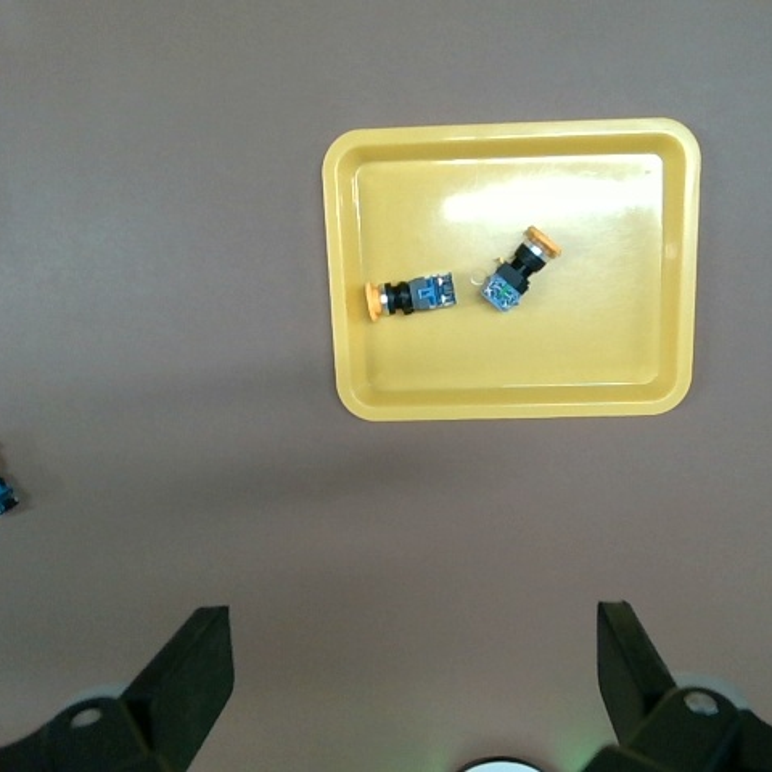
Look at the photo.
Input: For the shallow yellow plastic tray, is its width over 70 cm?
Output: No
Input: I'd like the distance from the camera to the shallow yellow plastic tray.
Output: ~58.1 cm
